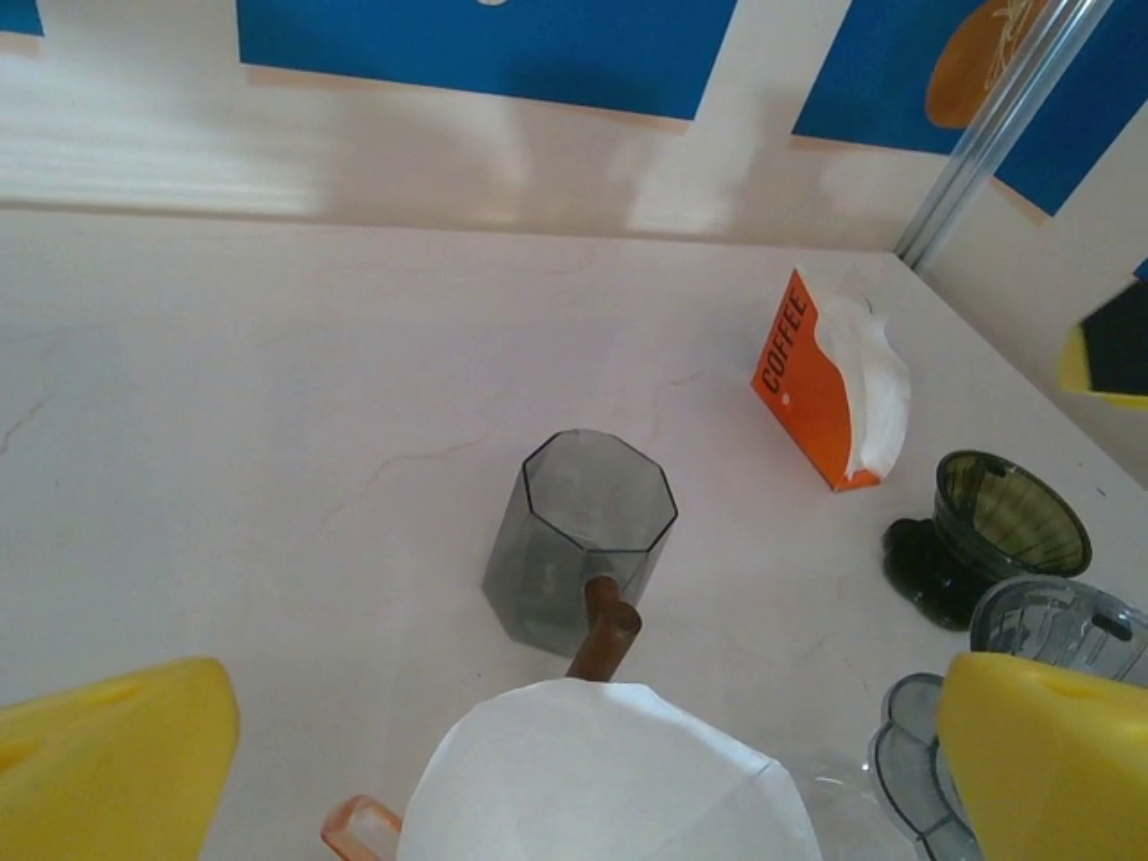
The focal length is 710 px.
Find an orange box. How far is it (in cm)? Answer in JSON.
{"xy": [799, 384], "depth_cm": 56.5}
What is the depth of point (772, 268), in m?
0.80
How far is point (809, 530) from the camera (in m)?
0.52
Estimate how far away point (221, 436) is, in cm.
44.5
